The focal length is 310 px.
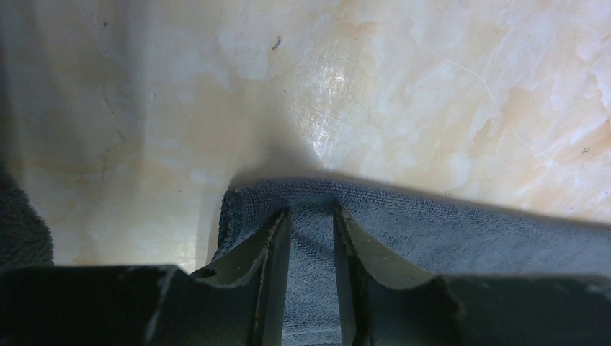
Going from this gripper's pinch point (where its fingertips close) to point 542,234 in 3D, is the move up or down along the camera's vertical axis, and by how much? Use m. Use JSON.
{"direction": "down", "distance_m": 0.024}

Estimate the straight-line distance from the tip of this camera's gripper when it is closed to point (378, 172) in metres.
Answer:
0.039

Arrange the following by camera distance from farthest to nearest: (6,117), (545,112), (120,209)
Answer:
(545,112) → (120,209) → (6,117)

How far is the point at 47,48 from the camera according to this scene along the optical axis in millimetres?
93

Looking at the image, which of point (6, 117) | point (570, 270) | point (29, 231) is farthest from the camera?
point (570, 270)

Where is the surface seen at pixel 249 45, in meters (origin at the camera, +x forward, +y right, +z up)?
(0.108, -0.021, 0.044)

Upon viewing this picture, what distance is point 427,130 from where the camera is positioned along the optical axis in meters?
0.148

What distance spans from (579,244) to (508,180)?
4.79 inches

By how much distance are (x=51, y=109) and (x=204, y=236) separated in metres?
0.076

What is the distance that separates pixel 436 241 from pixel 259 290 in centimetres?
15.8

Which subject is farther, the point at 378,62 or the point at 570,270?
the point at 570,270

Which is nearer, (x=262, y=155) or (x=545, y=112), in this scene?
(x=262, y=155)

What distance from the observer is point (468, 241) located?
199 millimetres

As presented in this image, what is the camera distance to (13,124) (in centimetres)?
10.1

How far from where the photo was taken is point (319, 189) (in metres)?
0.145

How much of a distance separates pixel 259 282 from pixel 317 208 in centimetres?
8.8

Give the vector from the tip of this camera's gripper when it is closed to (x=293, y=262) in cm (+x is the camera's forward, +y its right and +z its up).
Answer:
(1.5, -0.9, -2.8)

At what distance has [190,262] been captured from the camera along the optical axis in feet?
0.495

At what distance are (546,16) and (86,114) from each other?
0.187m

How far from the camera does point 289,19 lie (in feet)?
0.350

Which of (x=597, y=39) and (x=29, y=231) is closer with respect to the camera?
(x=29, y=231)

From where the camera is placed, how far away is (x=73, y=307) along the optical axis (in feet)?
0.103

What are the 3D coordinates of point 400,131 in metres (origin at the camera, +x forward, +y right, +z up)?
(0.144, 0.042, 0.019)

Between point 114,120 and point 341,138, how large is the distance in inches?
3.44

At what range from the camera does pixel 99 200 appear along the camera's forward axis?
4.83 inches

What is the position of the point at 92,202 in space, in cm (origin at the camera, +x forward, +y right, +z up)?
(12.2, -8.6, -1.2)

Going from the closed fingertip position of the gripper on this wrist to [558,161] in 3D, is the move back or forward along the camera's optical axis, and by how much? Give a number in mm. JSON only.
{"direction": "forward", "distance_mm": 38}
